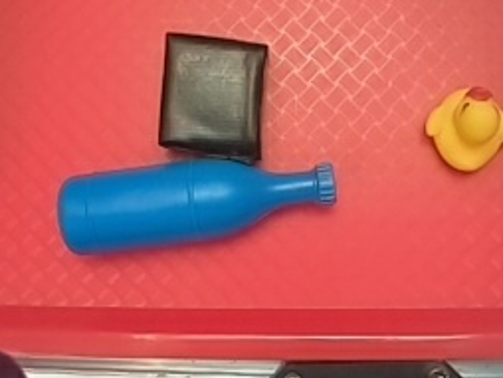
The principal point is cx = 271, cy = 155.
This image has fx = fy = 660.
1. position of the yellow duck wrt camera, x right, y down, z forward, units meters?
(0.080, -0.011, 0.267)
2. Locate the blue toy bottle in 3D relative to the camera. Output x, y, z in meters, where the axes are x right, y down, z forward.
(-0.036, 0.019, 0.262)
